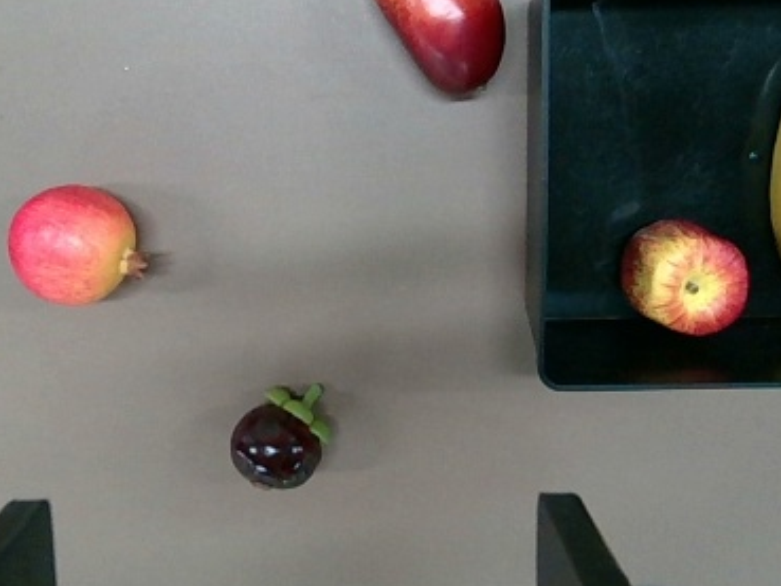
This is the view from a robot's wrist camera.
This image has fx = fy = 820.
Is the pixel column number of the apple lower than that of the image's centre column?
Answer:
No
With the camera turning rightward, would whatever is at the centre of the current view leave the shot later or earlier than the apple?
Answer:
Earlier
